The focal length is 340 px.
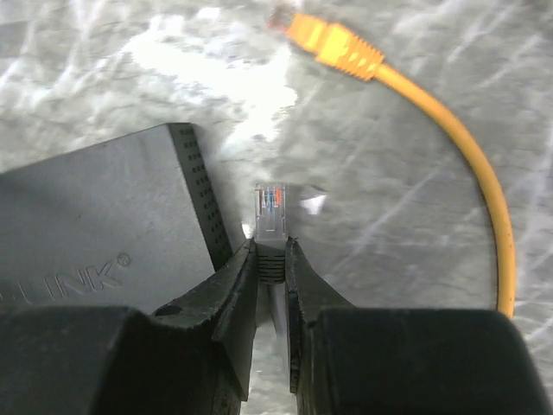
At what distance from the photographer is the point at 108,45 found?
13.9 cm

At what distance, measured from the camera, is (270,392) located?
0.561 ft

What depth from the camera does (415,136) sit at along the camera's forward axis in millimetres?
135

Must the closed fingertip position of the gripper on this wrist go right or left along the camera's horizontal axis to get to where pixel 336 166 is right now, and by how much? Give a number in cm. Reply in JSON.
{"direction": "right", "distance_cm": 2.7}

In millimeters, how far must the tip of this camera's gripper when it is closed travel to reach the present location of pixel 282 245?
13

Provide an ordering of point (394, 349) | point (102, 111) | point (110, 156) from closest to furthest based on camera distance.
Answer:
1. point (394, 349)
2. point (110, 156)
3. point (102, 111)

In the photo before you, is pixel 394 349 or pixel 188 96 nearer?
pixel 394 349

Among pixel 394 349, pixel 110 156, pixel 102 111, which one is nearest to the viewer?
pixel 394 349

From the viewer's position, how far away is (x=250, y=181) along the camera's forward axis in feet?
0.481

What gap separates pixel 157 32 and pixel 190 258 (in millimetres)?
91

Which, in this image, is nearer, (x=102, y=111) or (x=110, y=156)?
(x=110, y=156)

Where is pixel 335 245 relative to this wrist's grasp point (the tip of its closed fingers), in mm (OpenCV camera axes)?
(28, -1, 0)

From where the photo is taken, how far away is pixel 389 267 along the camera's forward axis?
0.149 metres

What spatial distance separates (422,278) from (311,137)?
7.8 cm

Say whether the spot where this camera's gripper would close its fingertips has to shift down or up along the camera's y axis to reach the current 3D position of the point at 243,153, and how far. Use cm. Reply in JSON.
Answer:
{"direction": "up", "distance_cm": 4.0}

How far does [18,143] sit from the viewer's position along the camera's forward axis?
0.505 ft

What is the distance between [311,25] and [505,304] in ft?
0.460

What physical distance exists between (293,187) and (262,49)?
5.6 centimetres

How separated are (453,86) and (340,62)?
1.78 inches

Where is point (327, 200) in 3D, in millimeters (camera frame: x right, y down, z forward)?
(19, -2, 145)

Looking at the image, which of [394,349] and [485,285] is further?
[485,285]

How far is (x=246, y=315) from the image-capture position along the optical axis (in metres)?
0.103

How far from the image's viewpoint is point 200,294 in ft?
0.286

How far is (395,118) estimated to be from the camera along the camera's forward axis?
0.441ft

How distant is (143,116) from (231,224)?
5.9cm

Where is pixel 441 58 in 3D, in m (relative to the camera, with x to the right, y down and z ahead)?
(0.060, -0.056, 0.128)

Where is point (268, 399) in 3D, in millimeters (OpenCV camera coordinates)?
(-7, 98, 172)
